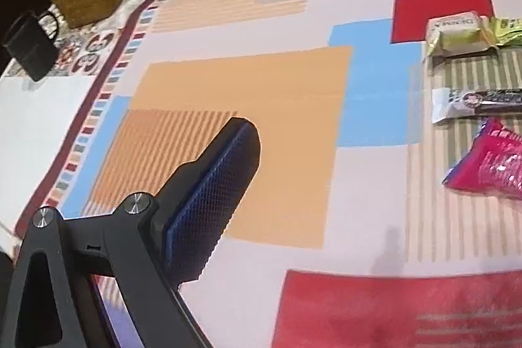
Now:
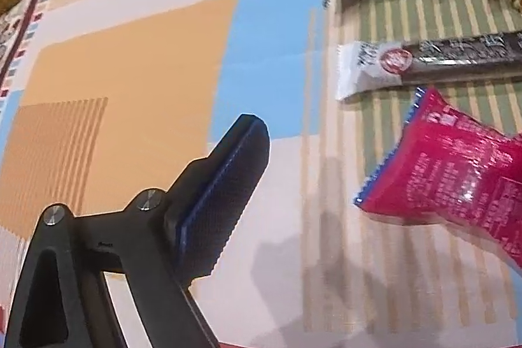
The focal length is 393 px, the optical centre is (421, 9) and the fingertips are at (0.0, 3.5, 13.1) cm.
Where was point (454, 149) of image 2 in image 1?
[506, 150]
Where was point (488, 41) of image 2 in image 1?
out of view
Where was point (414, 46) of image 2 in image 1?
[483, 92]
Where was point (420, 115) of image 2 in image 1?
[486, 132]
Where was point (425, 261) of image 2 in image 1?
[484, 217]
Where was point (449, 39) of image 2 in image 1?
[504, 89]
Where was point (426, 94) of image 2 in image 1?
[490, 120]
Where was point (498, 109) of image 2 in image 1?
out of view
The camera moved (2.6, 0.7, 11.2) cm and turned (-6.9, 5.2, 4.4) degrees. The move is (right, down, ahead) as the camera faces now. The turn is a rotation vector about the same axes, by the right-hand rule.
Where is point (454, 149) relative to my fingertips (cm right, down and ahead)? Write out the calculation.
Same point in image 1: (506, 150)
Lens distortion: too large to triangulate
Estimated depth ≈ 12.5 cm
Right of the camera ≈ 1.1 cm
Down from the camera ≈ 4.7 cm
Offset = (right, down, depth) - fingertips = (1.1, 4.7, 12.5) - (0.0, 3.5, 13.1) = (1.1, 1.2, -0.6) cm
Between the fingers? yes
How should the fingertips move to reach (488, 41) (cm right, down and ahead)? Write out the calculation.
Same point in image 1: out of view, so can't triangulate
Estimated depth ≈ 16.5 cm
Right of the camera = (x - centre x) · depth / focal length = (488 - 421) · 16.5 / 393 = 2.8 cm
Down from the camera = (y - centre y) · depth / focal length = (41 - 9) · 16.5 / 393 = 1.3 cm
Offset = (right, down, depth) - fingertips = (2.8, 1.3, 16.5) - (0.0, 3.5, 13.1) = (2.8, -2.2, 3.4) cm
Between the fingers? no
